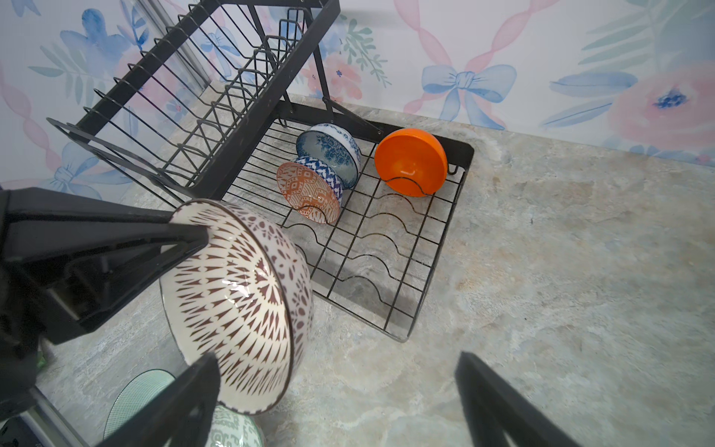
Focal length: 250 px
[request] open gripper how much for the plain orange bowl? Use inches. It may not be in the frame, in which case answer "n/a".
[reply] approximately 4.4 inches
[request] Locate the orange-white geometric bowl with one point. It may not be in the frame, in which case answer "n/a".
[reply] (x=306, y=189)
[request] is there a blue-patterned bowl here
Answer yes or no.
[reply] yes
